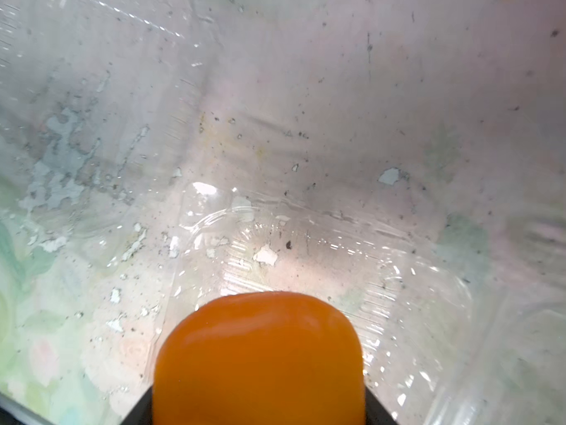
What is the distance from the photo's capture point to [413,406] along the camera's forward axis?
0.201 metres

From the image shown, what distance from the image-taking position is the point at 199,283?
0.206 m

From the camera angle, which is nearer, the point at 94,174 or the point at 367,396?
the point at 367,396

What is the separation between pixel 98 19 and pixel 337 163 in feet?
0.650

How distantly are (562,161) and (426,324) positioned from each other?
117mm

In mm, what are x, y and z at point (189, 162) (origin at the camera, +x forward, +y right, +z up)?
(200, -69, 34)

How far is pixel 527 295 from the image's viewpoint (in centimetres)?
19.1

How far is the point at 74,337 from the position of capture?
0.216 metres

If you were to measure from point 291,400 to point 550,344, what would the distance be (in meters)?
0.210

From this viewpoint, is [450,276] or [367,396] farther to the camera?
[450,276]

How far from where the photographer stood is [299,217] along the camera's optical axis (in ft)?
0.646

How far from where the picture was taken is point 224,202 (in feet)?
0.656

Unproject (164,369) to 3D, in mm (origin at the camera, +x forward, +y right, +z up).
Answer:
(67, -31, -38)

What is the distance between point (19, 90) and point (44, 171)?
6.3cm

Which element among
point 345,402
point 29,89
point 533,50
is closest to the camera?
point 345,402

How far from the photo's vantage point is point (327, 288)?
199 millimetres

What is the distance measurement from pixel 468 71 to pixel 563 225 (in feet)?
0.334

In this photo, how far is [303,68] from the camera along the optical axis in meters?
0.190

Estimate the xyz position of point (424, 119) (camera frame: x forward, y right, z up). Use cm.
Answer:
(18.8, 8.5, 5.2)

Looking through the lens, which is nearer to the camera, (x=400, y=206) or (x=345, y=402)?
(x=345, y=402)

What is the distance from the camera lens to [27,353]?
221 millimetres

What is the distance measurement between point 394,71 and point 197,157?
0.448 ft

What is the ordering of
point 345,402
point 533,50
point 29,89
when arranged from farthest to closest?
point 29,89, point 533,50, point 345,402
